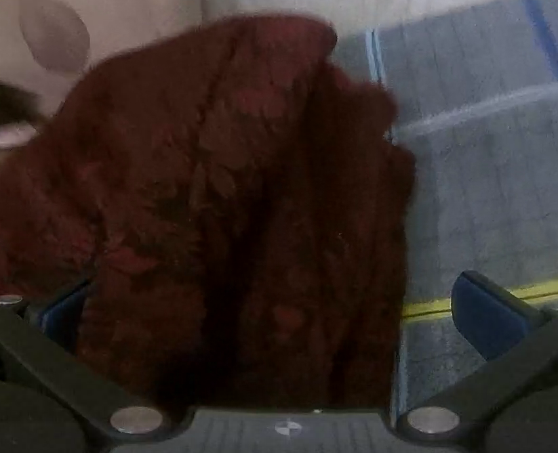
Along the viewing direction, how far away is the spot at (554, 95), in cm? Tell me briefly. About 21.7 cm.
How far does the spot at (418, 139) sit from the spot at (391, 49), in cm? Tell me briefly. ~8.2 cm
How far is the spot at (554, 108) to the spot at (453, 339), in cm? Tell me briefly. Straight line: 12.7 cm.
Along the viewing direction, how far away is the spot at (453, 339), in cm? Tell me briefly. It's about 16.9 cm away.
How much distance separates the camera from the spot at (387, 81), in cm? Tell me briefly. About 27.6 cm from the camera.
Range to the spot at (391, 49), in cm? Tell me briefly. Its depth is about 29.0 cm.
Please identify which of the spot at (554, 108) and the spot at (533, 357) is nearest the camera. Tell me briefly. The closer one is the spot at (533, 357).
